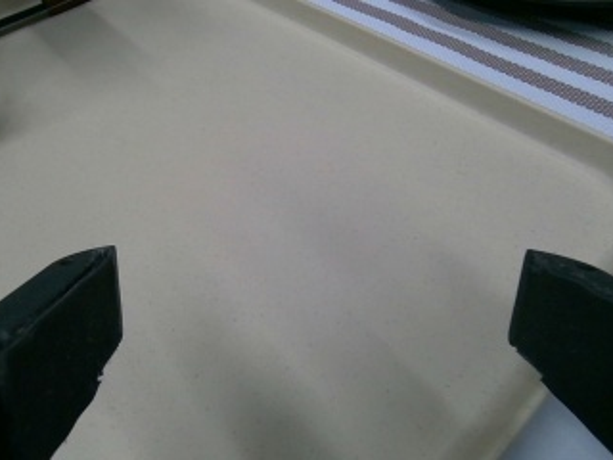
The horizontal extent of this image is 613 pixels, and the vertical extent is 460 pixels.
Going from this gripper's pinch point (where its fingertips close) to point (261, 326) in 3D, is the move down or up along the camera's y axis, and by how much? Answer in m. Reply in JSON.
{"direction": "down", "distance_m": 0.026}

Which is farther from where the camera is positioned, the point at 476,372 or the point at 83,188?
the point at 83,188

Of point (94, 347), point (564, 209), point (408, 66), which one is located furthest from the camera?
point (408, 66)

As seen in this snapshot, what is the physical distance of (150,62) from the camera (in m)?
0.232

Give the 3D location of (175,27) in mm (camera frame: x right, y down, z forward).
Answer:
(-82, -126, 252)

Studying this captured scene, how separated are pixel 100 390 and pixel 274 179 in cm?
10.2

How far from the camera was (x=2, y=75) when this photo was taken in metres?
0.233

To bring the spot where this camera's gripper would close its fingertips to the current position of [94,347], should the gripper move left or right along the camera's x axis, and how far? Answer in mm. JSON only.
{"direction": "left", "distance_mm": 37}

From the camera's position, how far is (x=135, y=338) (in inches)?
5.42

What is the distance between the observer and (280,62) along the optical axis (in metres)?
0.224

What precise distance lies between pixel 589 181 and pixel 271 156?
126 mm

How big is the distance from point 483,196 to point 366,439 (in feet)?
0.329

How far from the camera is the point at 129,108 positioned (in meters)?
0.209

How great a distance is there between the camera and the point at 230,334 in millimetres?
138

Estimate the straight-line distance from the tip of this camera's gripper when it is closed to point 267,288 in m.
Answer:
0.039

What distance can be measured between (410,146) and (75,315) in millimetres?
153

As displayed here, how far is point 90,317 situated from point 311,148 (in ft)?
0.438

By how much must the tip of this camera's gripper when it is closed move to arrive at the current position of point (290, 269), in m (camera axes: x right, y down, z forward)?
(-0.006, 0.008, 0.038)

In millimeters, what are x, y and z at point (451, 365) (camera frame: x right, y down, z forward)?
(43, 41, 130)

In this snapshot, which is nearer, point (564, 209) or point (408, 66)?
point (564, 209)

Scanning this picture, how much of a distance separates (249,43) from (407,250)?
0.517ft

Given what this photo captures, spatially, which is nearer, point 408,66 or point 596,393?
point 596,393

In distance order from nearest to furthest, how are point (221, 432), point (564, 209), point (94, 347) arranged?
point (94, 347), point (221, 432), point (564, 209)

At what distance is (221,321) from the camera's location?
0.140 metres

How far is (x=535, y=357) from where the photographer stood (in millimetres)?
84

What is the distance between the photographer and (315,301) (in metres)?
0.143

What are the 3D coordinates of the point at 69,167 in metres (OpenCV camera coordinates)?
(-0.111, -0.029, 0.186)
